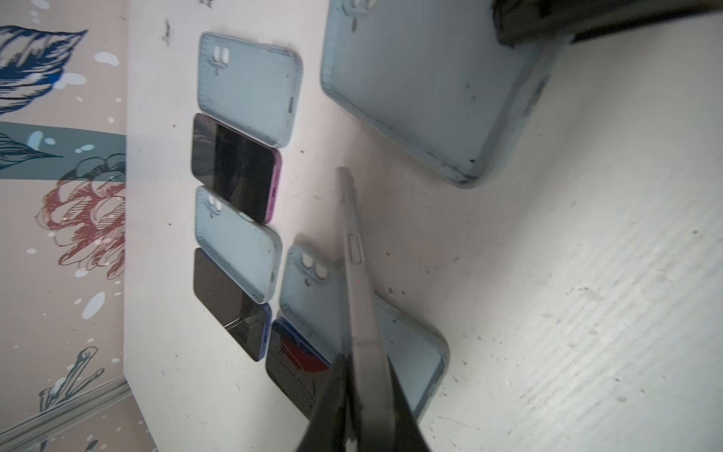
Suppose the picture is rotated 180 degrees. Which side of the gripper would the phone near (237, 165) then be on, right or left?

right

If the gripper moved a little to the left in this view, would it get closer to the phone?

yes

